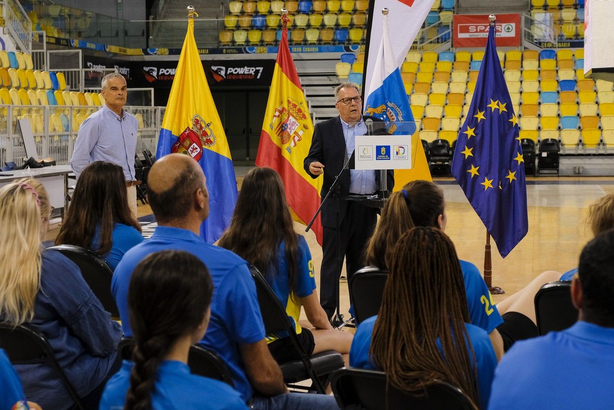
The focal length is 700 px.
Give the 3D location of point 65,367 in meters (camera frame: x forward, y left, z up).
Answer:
(2.25, 0.77, -0.52)

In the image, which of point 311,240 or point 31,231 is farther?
point 311,240

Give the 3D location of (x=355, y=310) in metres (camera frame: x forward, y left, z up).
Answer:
(2.83, -0.20, -0.42)

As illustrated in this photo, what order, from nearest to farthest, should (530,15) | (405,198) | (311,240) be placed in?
(405,198) → (311,240) → (530,15)

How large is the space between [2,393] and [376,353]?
0.90 meters

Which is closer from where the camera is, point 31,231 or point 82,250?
point 31,231

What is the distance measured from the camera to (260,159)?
5.88 m

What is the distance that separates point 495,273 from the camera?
245 inches

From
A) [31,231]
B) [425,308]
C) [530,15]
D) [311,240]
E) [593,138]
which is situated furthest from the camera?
[530,15]

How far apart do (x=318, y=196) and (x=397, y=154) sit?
6.19ft

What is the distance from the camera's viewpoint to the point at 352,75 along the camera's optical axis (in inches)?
658

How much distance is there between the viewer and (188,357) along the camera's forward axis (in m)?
1.96

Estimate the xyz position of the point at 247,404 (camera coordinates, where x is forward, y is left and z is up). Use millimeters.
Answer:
(2127, 181, -603)

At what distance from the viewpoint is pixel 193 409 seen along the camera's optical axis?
1.34 m

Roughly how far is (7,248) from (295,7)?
19650 millimetres

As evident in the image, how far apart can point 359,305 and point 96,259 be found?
1.07 m

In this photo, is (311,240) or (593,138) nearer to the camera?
(311,240)

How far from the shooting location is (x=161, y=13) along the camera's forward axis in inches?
805

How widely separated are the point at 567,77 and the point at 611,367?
1707 cm

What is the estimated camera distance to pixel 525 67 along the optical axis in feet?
56.9

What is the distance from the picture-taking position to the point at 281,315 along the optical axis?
2346 millimetres

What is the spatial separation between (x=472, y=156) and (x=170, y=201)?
376 cm

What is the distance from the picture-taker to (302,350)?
2.45 metres
